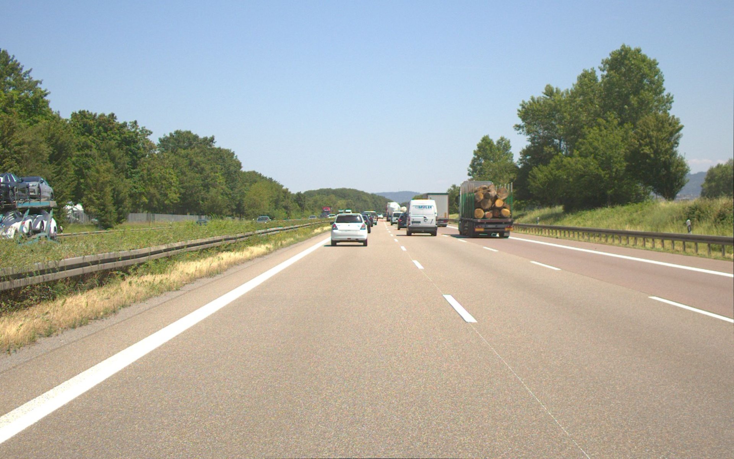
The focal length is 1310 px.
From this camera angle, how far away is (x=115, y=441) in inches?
344

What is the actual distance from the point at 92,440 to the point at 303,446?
4.70 ft

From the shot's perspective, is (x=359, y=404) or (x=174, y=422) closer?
(x=174, y=422)

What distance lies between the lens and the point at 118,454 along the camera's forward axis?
8.29m

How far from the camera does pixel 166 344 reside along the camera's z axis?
15.0m

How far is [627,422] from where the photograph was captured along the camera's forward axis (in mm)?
9643

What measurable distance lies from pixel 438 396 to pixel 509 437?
1947mm

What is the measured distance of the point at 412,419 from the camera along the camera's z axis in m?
9.69

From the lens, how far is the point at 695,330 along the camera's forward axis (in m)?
17.3

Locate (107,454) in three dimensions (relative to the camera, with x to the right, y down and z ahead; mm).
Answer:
(-1628, 1446, 8295)

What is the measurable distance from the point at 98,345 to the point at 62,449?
264 inches

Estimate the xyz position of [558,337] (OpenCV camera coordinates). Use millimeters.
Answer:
(2378, 1369, 16030)

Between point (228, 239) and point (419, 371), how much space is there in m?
30.6

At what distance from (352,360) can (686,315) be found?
8.16 meters

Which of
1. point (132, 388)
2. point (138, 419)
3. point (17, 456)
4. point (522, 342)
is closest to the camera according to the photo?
point (17, 456)

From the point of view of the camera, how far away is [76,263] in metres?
21.4

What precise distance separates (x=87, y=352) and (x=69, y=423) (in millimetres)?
4759

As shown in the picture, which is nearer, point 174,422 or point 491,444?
point 491,444

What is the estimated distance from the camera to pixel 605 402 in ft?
34.8

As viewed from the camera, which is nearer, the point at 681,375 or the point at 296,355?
the point at 681,375

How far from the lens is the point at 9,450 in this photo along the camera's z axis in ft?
27.5

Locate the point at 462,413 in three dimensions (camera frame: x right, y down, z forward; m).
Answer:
(0.74, 1.42, 9.91)

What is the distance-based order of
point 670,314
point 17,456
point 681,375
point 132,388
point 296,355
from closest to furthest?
point 17,456 < point 132,388 < point 681,375 < point 296,355 < point 670,314
